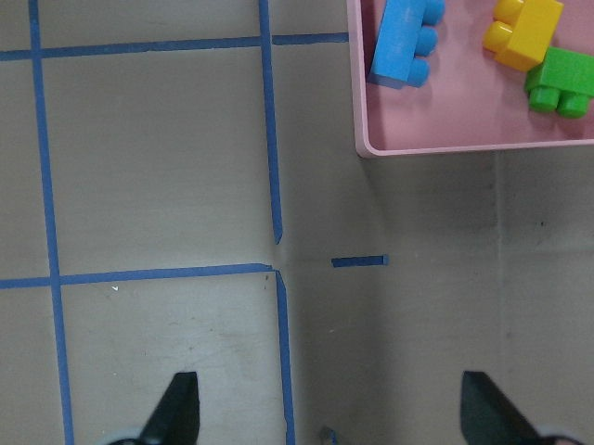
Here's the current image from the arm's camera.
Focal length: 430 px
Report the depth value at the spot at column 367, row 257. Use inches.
The depth is 18.2 in.

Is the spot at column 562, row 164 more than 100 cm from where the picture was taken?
nope

